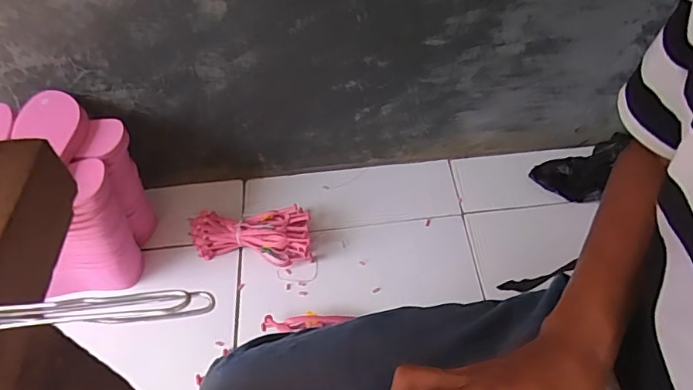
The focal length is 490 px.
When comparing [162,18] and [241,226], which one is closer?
[162,18]

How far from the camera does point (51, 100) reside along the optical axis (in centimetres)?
74.4

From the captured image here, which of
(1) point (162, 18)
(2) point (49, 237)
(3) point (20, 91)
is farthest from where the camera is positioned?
(3) point (20, 91)

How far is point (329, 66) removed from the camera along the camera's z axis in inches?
29.61

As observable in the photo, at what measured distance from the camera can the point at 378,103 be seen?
2.674 ft

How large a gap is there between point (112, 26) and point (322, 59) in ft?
0.984

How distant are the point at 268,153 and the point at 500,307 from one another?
0.551 metres

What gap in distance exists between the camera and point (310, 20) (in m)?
0.686

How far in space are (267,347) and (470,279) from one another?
1.512 feet

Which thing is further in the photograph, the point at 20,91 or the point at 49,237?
the point at 20,91

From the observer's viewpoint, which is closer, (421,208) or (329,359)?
(329,359)

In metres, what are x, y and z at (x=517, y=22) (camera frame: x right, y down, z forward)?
(0.245, -0.248, 0.702)

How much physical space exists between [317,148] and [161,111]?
0.889 ft

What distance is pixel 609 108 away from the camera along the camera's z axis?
0.828m

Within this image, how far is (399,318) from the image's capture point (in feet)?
1.456

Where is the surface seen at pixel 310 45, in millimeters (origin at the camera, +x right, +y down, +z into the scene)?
(-53, -220, 718)

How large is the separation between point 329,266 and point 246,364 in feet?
1.375

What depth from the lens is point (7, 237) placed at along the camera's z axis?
0.700 ft

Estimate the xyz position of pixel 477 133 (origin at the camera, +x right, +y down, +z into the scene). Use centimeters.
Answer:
(23.5, -11.0, 87.4)

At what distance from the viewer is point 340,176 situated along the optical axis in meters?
0.929

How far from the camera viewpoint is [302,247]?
0.787 meters

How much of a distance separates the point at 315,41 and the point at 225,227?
34.3cm

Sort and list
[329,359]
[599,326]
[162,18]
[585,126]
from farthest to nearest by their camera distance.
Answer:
[585,126] > [162,18] > [329,359] > [599,326]
